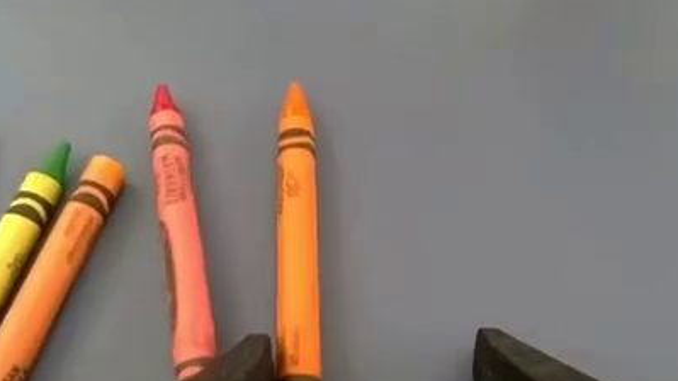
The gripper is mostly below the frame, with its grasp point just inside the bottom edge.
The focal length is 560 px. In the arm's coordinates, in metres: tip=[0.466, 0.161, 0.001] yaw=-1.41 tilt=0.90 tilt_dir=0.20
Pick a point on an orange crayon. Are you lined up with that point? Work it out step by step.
Orange crayon: pixel (298, 266)
Going straight down, the gripper lands at: (376, 368)
Error right in the image ~ -0.015 m
Error up in the image ~ 0.018 m
Image right, in the arm's axes = (cos(yaw), sin(yaw)) = (cos(-1.41), sin(-1.41)) = (0.160, -0.987)
Image up, in the arm's axes = (-sin(yaw), cos(yaw)) = (0.987, 0.160)
Move = error right * image right + error up * image up = -0.015 * (0.160, -0.987) + 0.018 * (0.987, 0.160) = (0.015, 0.018) m
Goal = tip + move = (0.466, 0.161) + (0.015, 0.018) = (0.481, 0.179) m
Distance to move = sqrt(0.015**2 + 0.018**2) = 0.023 m
Lined up (within 0.02 m)? 0.023 >= 0.02, so no
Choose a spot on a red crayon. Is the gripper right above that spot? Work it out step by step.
Red crayon: pixel (179, 249)
Going straight down, the gripper lands at: (376, 368)
Error right in the image ~ -0.040 m
Error up in the image ~ 0.023 m
Image right, in the arm's axes = (cos(yaw), sin(yaw)) = (cos(-1.41), sin(-1.41)) = (0.160, -0.987)
Image up, in the arm's axes = (-sin(yaw), cos(yaw)) = (0.987, 0.160)
Move = error right * image right + error up * image up = -0.040 * (0.160, -0.987) + 0.023 * (0.987, 0.160) = (0.016, 0.043) m
Goal = tip + move = (0.466, 0.161) + (0.016, 0.043) = (0.482, 0.204) m
Distance to move = sqrt(0.016**2 + 0.043**2) = 0.046 m
Lined up (within 0.02 m)? 0.046 >= 0.02, so no
